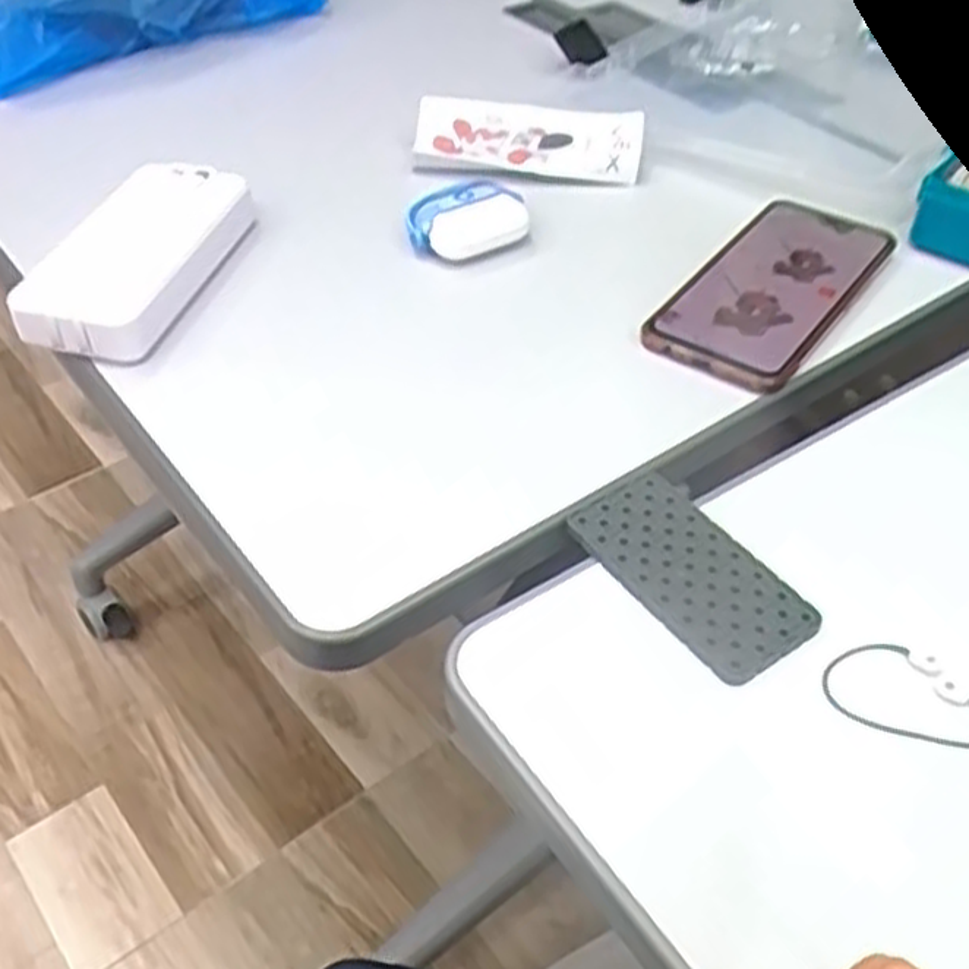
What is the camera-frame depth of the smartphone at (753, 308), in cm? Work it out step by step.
Edges: (640, 340), (895, 240)
True size parallel to the image plane ≈ 14.5 cm
Apparent size = sqrt((895 - 640)^2 + (340 - 240)^2) = 274 px
Focal length ≈ 1030 px
Distance from the camera = focal length * true size / apparent size = 1030 * 14.5 / 274 = 54.5 cm
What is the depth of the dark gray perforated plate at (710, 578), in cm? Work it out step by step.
Edges: (604, 495), (783, 658)
True size parallel to the image plane ≈ 9.8 cm
Apparent size = sqrt((783 - 604)^2 + (658 - 495)^2) = 242 px
Distance from the camera = focal length * true size / apparent size = 1030 * 9.8 / 242 = 41.7 cm
